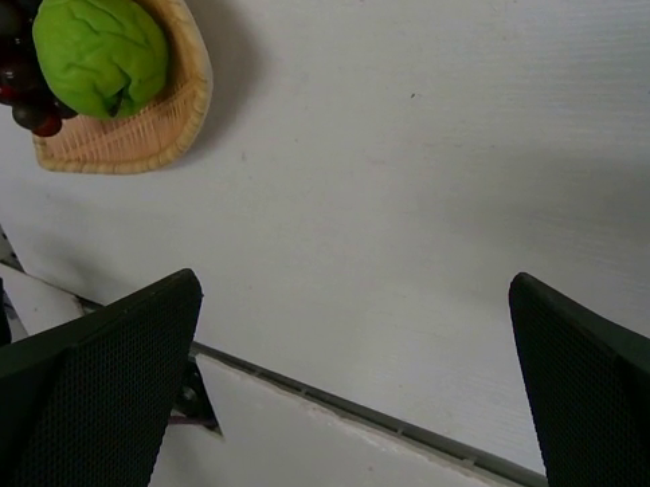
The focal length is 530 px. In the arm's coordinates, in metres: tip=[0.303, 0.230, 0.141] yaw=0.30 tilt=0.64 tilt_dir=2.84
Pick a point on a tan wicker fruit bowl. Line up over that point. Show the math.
Tan wicker fruit bowl: at (138, 144)
Where the gripper would land: (508, 136)
Gap right in the picture ≈ -0.251 m
Gap up in the picture ≈ -0.053 m
Picture right, in the arm's axes = (cos(yaw), sin(yaw)) = (cos(0.30), sin(0.30)) = (0.955, 0.296)
Picture up, in the arm's axes = (-sin(yaw), cos(yaw)) = (-0.296, 0.955)
Move = gap right · picture right + gap up · picture up = -0.251 · (0.955, 0.296) + (-0.053) · (-0.296, 0.955) = (-0.224, -0.125) m
New position = tip + move = (0.303, 0.230) + (-0.224, -0.125) = (0.079, 0.105) m
Distance to move = √((-0.224)² + (-0.125)²) = 0.257 m
Lined up before moving (within 0.02 m)? 0.257 ≥ 0.02, so no
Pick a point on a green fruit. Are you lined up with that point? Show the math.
Green fruit: at (102, 54)
Where the gripper would land: (508, 136)
Gap right in the picture ≈ -0.198 m
Gap up in the picture ≈ 0.024 m
Picture right, in the arm's axes = (cos(yaw), sin(yaw)) = (cos(0.30), sin(0.30)) = (0.955, 0.296)
Picture up, in the arm's axes = (-sin(yaw), cos(yaw)) = (-0.296, 0.955)
Move = gap right · picture right + gap up · picture up = -0.198 · (0.955, 0.296) + 0.024 · (-0.296, 0.955) = (-0.196, -0.036) m
New position = tip + move = (0.303, 0.230) + (-0.196, -0.036) = (0.107, 0.194) m
Distance to move = √((-0.196)² + (-0.036)²) = 0.199 m
Lined up (within 0.02 m)? 0.199 ≥ 0.02, so no
